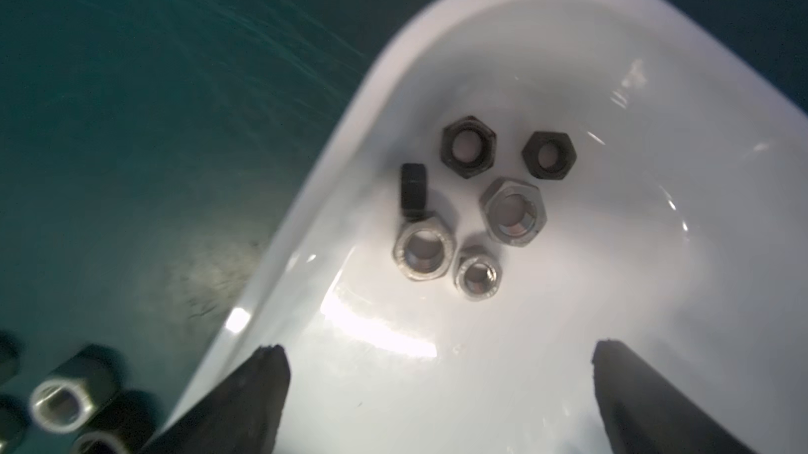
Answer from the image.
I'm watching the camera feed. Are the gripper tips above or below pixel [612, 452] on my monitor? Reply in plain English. In the shot, the gripper tips are above pixel [612, 452].
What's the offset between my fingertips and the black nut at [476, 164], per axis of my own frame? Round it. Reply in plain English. To get to the black nut at [476, 164]: 1 cm to the right, 4 cm up and 6 cm forward.
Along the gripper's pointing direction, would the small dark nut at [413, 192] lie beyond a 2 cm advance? Yes
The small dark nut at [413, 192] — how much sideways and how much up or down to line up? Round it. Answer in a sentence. Jog 1 cm to the left and 3 cm up.
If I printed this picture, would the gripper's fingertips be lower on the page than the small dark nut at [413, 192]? Yes.
